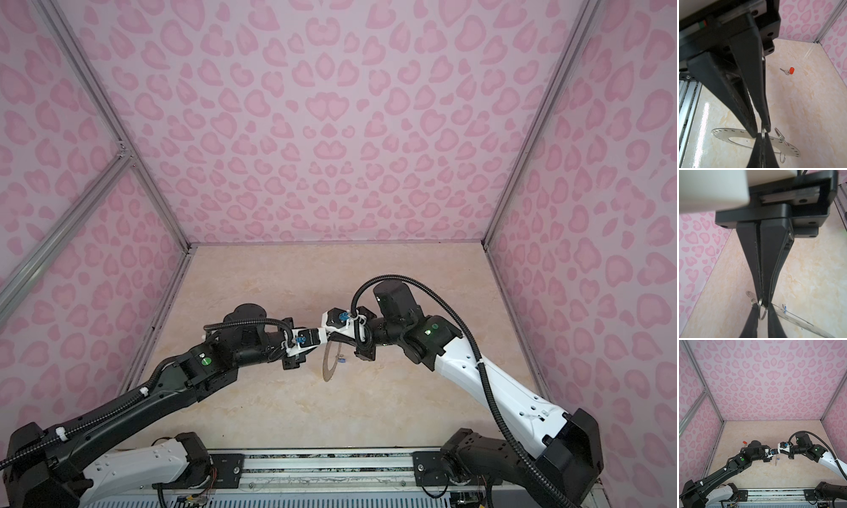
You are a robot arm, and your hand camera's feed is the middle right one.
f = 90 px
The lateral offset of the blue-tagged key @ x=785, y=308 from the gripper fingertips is 0.077m right.
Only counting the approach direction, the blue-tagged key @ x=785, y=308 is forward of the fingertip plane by 0.135m.
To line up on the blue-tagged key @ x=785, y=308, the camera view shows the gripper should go down.
